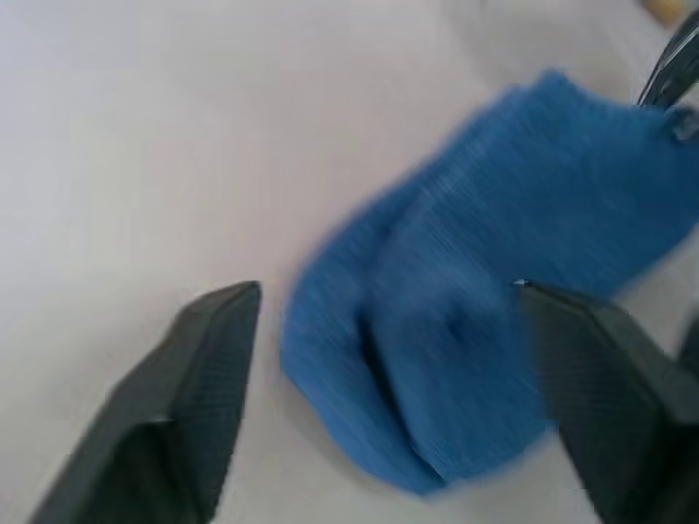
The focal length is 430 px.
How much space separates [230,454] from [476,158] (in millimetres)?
116

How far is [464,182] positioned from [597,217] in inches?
2.08

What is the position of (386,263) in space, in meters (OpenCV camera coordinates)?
(0.010, 0.000, 0.121)

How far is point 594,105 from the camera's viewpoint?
0.156m

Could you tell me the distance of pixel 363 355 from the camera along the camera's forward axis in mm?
114

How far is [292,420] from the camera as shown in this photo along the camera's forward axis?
111mm

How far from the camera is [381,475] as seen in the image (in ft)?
0.363

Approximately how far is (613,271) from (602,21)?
17.2 cm

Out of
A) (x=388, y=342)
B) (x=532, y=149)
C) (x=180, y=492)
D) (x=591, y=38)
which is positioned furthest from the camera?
(x=591, y=38)

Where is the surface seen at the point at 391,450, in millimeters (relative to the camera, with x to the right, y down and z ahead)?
(11, 48, 110)

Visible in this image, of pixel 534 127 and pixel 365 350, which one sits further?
pixel 534 127

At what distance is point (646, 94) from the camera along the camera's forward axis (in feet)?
0.552

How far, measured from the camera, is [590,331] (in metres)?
0.072

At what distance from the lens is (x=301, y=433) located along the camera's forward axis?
11.1 centimetres

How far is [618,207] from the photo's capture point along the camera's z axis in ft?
0.499

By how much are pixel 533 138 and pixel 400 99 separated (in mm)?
52

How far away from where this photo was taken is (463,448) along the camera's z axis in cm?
11.1

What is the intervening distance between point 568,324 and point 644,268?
10.2cm

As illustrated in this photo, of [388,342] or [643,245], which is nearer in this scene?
[388,342]

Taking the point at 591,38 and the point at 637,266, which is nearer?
the point at 637,266

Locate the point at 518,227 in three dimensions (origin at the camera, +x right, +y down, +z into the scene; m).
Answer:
(0.056, -0.012, 0.142)

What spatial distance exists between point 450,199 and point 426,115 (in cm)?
5.1

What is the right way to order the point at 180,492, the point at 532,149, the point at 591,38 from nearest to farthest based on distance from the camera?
1. the point at 180,492
2. the point at 532,149
3. the point at 591,38
